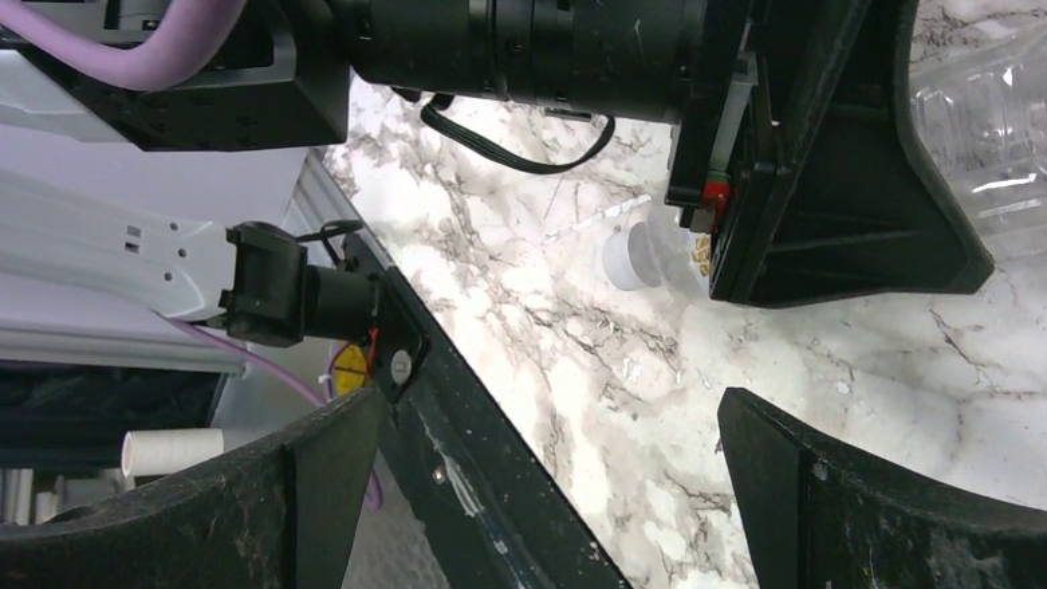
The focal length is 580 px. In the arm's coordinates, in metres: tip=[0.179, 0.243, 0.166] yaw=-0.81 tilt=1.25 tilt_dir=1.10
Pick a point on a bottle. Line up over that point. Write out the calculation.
Bottle: pixel (1024, 108)
Spot straight below the gripper: (800, 421)
Gap right in the image ≈ 0.098 m
Gap up in the image ≈ 0.110 m
Image right, in the arm's axes = (cos(yaw), sin(yaw)) = (cos(-0.81), sin(-0.81)) = (0.689, -0.724)
Image up, in the arm's axes = (-sin(yaw), cos(yaw)) = (0.724, 0.689)
Move = gap right × image right + gap up × image up = 0.098 × (0.689, -0.724) + 0.110 × (0.724, 0.689) = (0.147, 0.005) m
New position = tip + move = (0.179, 0.243) + (0.147, 0.005) = (0.326, 0.248) m
Length of the move = √(0.147² + 0.005²) = 0.147 m
Lined up before the move (within 0.02 m)? 0.147 ≥ 0.02, so no
